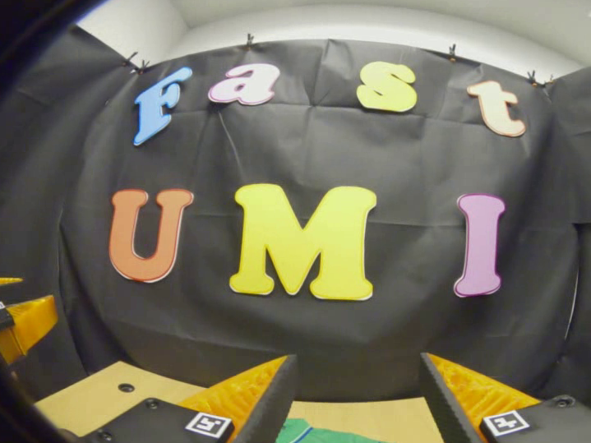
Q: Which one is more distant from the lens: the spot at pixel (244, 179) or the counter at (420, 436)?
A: the spot at pixel (244, 179)
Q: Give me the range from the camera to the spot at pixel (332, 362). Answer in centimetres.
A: 58.0 cm
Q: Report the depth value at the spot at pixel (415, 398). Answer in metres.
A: 0.536 m
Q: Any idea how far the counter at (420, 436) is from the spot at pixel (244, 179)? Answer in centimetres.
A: 86.8 cm
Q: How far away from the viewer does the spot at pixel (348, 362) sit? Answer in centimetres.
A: 57.4 cm
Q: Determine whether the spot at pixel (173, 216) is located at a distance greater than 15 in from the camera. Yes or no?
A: yes
